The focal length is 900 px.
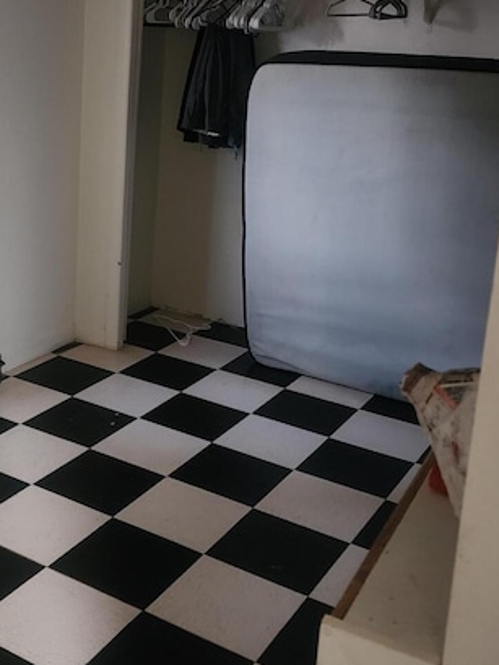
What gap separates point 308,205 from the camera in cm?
371

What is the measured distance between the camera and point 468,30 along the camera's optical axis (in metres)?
3.60

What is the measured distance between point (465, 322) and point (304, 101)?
1065 millimetres

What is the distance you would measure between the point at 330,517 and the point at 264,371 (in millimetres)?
1152

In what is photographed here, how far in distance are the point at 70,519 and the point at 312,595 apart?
750 millimetres

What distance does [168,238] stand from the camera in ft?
15.0

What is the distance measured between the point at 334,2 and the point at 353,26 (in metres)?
0.14

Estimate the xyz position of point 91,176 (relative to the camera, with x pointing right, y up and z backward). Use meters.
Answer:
(-0.70, 0.69, -3.92)

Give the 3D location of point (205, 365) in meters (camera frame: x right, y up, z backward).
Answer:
(-0.20, -0.14, -4.05)

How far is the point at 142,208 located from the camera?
4.44m

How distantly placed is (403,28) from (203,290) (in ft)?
5.25

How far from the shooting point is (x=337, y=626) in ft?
4.27

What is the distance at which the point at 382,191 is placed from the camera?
358 centimetres

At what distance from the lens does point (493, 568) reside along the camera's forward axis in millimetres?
1157

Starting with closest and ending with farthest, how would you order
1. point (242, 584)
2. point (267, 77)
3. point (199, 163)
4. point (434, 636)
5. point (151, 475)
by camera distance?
point (434, 636) < point (242, 584) < point (151, 475) < point (267, 77) < point (199, 163)

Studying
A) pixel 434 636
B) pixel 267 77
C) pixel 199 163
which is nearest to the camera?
pixel 434 636

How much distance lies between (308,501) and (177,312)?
183 cm

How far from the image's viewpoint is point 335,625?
1.31 meters

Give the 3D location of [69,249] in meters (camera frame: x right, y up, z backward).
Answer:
(-0.81, 0.37, -3.98)

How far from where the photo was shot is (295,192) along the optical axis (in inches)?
147

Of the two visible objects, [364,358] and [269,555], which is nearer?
[269,555]

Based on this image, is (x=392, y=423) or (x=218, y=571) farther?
(x=392, y=423)

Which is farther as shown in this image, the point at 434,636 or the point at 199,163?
the point at 199,163
